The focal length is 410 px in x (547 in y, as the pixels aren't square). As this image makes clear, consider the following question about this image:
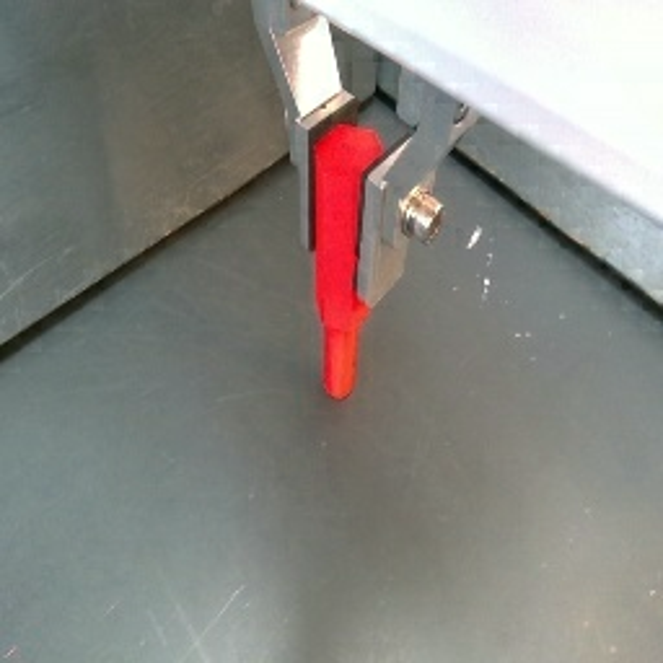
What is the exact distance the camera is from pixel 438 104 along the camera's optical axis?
9.5 centimetres

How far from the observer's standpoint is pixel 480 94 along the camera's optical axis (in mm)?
67

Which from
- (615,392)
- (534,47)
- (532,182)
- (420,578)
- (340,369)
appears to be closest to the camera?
(534,47)

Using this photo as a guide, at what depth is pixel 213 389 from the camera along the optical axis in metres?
0.197

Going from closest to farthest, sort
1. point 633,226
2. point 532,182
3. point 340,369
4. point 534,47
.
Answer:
point 534,47 < point 340,369 < point 633,226 < point 532,182

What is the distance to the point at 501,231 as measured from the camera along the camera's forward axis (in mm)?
258

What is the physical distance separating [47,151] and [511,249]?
0.853ft

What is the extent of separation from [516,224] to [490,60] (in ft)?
0.726

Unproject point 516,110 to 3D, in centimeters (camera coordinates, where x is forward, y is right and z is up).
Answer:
(6.5, 3.1, 2.7)

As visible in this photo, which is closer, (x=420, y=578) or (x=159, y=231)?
(x=420, y=578)

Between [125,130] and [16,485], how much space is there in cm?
14.1

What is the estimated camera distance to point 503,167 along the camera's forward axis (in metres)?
0.268

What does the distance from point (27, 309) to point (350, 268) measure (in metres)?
0.167

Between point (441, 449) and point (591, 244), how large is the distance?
0.143 m

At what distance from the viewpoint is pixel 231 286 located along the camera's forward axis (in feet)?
0.745

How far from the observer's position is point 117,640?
0.149 m

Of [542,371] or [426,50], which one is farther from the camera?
[542,371]

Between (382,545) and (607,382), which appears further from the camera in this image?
(607,382)

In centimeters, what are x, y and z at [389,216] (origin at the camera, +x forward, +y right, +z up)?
(11.7, 1.9, 2.6)

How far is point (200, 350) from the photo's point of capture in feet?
0.679

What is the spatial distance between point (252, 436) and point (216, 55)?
17.2 cm

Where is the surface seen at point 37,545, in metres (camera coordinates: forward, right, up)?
(0.162, -0.115, -0.064)

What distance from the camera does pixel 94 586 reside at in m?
0.156
